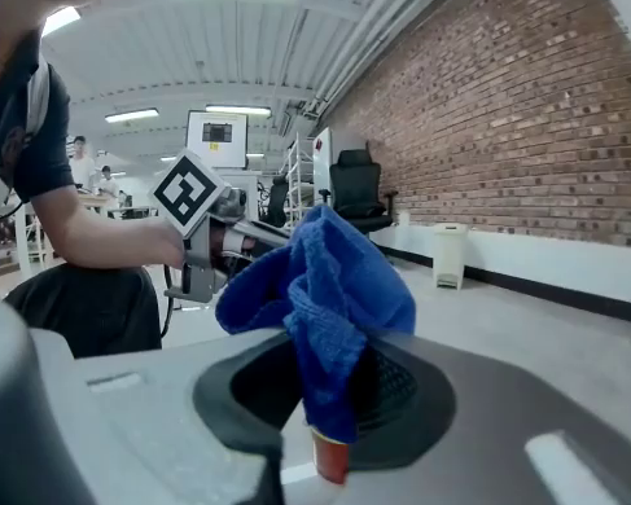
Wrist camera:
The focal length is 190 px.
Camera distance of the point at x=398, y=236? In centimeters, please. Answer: About 194.0 centimeters
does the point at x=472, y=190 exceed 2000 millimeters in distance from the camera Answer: No
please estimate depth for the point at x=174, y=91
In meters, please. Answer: About 2.283 meters
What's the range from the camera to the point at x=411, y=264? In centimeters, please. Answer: About 166.9 centimeters
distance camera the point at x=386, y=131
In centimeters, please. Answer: About 186.9 centimeters
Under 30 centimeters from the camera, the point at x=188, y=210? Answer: Yes
